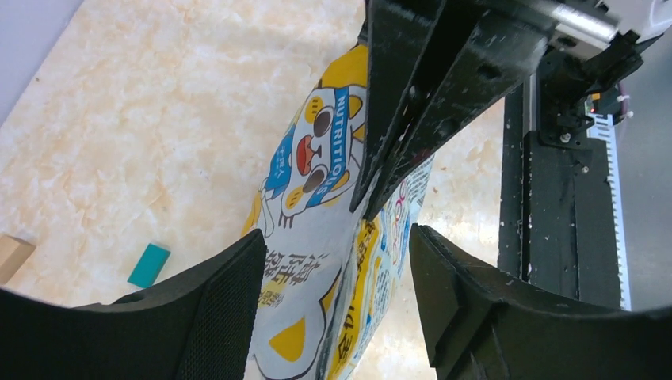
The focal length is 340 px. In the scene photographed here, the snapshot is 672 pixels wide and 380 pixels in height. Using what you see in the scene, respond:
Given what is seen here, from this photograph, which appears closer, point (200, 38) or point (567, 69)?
point (567, 69)

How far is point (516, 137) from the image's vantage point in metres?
0.52

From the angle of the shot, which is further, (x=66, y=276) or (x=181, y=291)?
(x=66, y=276)

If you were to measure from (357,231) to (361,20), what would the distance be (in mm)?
494

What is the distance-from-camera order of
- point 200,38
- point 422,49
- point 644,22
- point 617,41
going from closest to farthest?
point 422,49 < point 644,22 < point 617,41 < point 200,38

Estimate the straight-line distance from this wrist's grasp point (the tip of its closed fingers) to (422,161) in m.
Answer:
0.05

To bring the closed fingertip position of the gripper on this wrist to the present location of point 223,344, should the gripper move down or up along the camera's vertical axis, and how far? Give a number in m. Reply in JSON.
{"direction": "down", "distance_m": 0.023}

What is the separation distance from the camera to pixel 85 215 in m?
0.44

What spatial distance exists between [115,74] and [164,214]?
24.7 cm

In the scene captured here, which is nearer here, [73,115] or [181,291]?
[181,291]

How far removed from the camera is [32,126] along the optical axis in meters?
0.48

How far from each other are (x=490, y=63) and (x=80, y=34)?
0.67 meters

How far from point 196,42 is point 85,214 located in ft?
1.00

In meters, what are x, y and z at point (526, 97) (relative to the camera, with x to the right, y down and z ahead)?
(0.294, -0.147, 0.539)

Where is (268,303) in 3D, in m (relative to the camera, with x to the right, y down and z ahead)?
(-0.042, 0.066, 0.198)

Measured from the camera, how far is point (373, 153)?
0.16 metres

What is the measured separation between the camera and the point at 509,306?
0.226 ft

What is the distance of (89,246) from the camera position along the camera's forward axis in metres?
0.42

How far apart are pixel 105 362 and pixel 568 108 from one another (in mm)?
612

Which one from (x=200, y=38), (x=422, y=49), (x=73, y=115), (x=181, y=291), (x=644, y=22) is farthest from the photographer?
(x=200, y=38)

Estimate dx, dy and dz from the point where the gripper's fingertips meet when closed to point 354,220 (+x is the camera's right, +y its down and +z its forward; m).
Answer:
(0.007, -0.002, 0.043)

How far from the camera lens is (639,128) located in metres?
0.52

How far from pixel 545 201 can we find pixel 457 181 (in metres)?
0.12

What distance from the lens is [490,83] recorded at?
0.11 meters

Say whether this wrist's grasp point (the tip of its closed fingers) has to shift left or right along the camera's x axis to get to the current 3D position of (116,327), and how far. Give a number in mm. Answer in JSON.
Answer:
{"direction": "left", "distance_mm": 32}

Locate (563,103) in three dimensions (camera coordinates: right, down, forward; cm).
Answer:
(33.4, -13.1, 50.9)

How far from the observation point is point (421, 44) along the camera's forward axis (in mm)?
110
